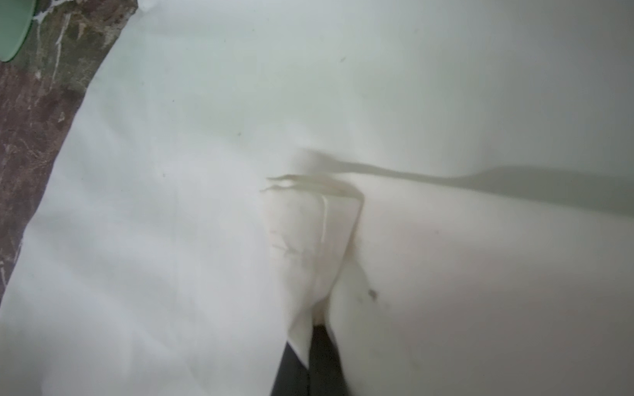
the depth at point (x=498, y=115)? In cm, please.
It's roughly 8.5 cm from the lens.
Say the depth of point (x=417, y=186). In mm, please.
Roughly 88 mm from the viewpoint.
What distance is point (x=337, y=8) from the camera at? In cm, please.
10.2 cm from the camera.
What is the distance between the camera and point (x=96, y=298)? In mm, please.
The depth is 141 mm.
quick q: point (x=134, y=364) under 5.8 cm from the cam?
nope
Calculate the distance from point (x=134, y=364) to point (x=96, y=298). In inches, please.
1.8 in or so.
